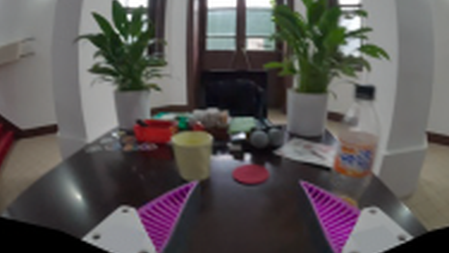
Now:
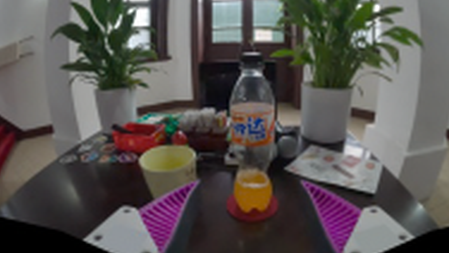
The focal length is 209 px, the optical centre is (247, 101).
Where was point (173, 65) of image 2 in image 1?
[169, 71]
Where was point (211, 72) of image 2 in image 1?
[210, 79]
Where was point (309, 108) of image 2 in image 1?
[293, 110]
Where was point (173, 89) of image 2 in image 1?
[168, 94]
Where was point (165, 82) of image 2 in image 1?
[161, 87]
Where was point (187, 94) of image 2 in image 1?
[182, 99]
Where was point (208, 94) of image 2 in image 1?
[208, 98]
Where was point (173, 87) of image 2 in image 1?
[168, 92]
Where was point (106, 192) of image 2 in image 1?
[137, 170]
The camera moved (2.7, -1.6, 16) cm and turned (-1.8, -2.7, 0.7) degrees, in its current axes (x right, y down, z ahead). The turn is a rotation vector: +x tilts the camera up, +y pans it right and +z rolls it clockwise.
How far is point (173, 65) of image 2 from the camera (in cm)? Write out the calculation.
Same point in image 1: (169, 71)
Lens distortion: small
Corrected for the turn = (169, 71) rotated by (1.8, 2.7, -0.7) degrees = (179, 66)
Parallax in x = 179 - 173 = 6 px, too small to triangulate
Estimated depth ≈ 327.0 cm
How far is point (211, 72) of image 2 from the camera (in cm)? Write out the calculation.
Same point in image 1: (210, 79)
Lens distortion: small
Corrected for the turn = (210, 79) rotated by (1.8, 2.7, -0.7) degrees = (220, 73)
Parallax in x = 220 - 211 = 9 px, too small to triangulate
Estimated depth ≈ 116.3 cm
